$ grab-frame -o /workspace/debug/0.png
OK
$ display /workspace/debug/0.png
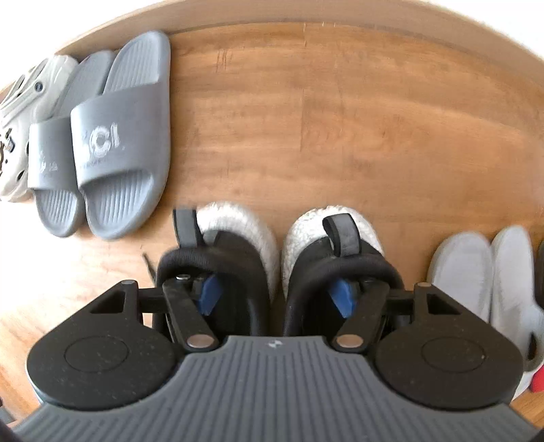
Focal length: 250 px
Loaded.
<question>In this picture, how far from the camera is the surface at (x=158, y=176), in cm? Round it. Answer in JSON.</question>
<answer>{"result_cm": 22}</answer>
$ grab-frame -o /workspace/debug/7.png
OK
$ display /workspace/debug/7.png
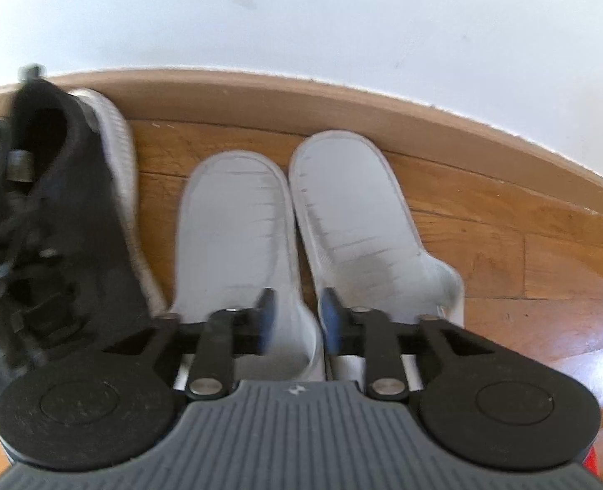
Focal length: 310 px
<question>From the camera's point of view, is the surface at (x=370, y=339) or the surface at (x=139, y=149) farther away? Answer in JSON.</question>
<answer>{"result": "surface at (x=139, y=149)"}</answer>
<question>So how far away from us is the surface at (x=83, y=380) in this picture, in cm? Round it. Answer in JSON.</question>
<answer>{"result_cm": 5}</answer>
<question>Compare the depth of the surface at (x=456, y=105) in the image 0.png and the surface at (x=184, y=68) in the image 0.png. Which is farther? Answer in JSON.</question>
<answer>{"result": "surface at (x=184, y=68) in the image 0.png"}</answer>
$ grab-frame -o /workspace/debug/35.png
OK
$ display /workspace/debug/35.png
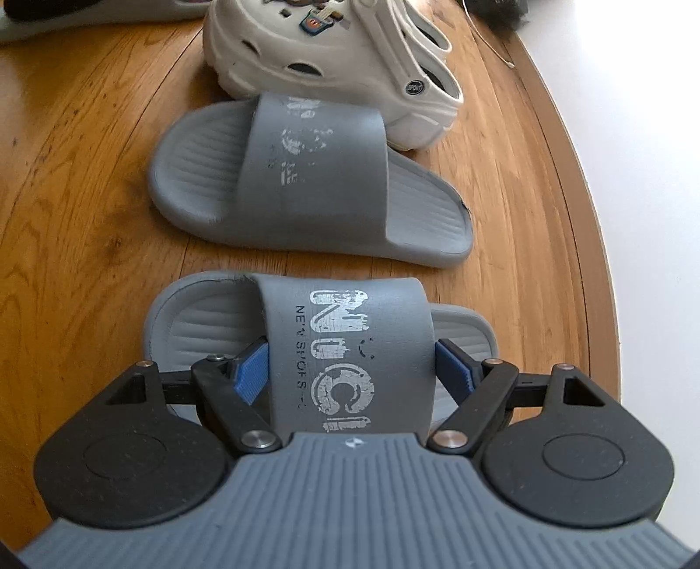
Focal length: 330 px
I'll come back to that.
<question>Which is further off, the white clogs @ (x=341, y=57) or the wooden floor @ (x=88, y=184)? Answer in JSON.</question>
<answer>{"result": "white clogs"}</answer>
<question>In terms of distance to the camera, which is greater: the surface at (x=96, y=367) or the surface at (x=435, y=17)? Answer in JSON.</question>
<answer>{"result": "surface at (x=435, y=17)"}</answer>
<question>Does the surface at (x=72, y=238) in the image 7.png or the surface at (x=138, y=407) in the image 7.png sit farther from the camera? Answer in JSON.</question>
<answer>{"result": "surface at (x=72, y=238) in the image 7.png"}</answer>
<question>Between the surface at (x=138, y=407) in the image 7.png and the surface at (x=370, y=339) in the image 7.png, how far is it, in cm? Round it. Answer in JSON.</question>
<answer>{"result_cm": 6}</answer>
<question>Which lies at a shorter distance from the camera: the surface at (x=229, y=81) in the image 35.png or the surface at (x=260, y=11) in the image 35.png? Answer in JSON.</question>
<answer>{"result": "surface at (x=260, y=11) in the image 35.png"}</answer>
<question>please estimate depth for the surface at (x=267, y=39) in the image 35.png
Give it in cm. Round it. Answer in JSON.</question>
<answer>{"result_cm": 17}</answer>
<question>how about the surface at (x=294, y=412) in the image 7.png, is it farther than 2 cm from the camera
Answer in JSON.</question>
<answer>{"result": true}</answer>
